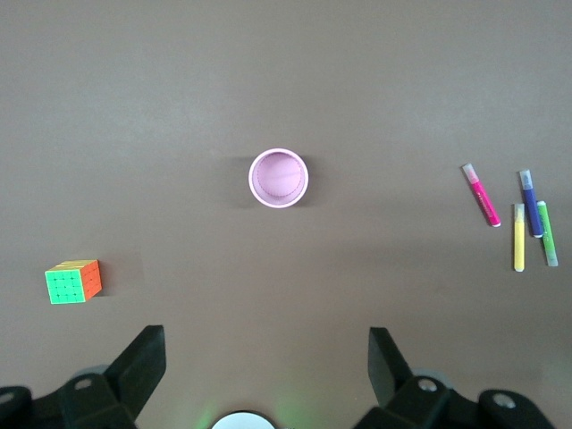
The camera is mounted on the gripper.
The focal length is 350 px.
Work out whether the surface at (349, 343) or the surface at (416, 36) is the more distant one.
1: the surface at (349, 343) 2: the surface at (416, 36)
1

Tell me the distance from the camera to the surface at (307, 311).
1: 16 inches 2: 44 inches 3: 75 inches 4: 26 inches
4

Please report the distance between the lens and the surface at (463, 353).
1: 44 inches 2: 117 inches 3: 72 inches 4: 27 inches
4

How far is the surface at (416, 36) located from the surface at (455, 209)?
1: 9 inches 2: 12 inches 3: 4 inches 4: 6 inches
2

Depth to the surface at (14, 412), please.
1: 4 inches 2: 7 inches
1

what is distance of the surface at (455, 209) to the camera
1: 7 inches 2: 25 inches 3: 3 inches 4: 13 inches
2

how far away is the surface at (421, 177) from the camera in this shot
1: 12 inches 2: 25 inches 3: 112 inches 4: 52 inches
2

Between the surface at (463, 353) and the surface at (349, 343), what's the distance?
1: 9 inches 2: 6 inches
1

